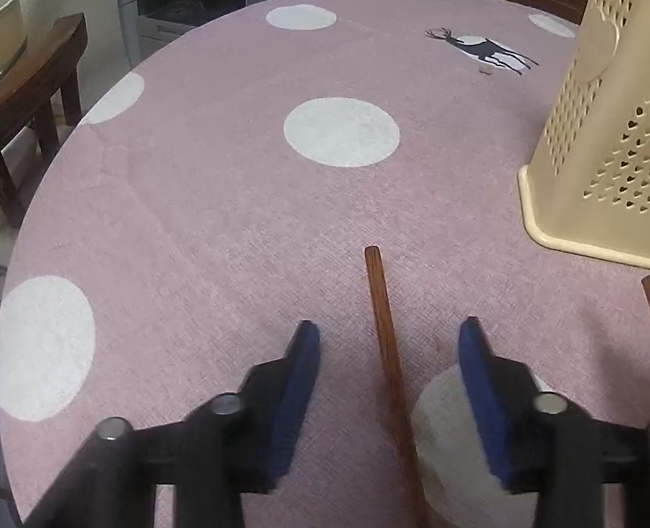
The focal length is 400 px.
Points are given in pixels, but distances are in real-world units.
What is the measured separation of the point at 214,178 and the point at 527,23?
1.445ft

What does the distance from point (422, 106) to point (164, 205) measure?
17.5 centimetres

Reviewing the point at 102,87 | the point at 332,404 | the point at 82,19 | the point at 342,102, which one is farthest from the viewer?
the point at 102,87

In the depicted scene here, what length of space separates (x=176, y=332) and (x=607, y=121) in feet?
0.622

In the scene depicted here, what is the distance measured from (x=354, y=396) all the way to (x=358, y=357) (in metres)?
0.016

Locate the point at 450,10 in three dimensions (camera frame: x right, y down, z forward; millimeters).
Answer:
(136, -291, 377)

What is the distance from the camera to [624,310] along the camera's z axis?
6.22 inches

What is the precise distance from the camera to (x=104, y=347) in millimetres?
146

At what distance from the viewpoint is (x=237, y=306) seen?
16.0 cm

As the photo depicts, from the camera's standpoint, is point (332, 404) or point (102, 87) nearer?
point (332, 404)

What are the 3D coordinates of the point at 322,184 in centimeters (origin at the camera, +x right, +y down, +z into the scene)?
(-0.2, -4.0, 20.1)

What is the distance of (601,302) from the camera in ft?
0.529

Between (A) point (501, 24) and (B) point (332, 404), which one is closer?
(B) point (332, 404)

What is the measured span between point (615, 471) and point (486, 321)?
0.335ft

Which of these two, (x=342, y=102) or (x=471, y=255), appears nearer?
(x=471, y=255)

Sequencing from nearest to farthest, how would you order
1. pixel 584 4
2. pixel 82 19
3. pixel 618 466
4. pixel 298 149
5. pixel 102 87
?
1. pixel 618 466
2. pixel 298 149
3. pixel 82 19
4. pixel 584 4
5. pixel 102 87

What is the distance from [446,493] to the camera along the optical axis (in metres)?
0.118

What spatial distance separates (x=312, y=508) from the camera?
0.382 ft

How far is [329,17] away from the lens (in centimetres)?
33.8

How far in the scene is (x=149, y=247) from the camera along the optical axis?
17.5 centimetres

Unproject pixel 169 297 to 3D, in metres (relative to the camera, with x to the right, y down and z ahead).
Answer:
(-0.066, 0.015, 0.161)

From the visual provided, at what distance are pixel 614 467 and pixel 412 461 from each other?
0.077m

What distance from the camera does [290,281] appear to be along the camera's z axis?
0.550 ft
